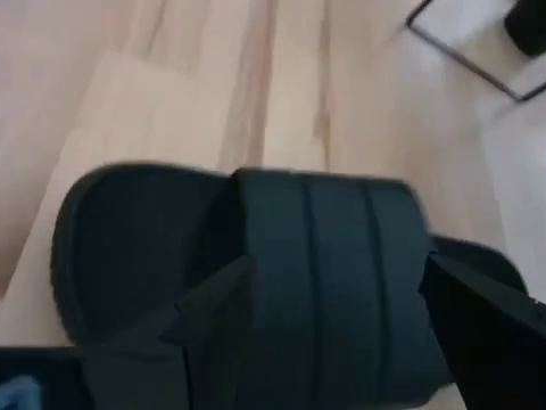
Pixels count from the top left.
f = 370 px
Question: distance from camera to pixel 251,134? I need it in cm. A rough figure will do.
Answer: 22 centimetres

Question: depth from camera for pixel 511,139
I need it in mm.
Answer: 404 millimetres

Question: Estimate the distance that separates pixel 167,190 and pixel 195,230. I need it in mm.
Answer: 22 millimetres

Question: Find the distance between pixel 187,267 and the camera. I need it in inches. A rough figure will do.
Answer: 6 inches

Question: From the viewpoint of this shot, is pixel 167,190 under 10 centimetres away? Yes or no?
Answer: no

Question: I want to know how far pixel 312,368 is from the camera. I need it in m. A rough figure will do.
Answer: 0.14 metres

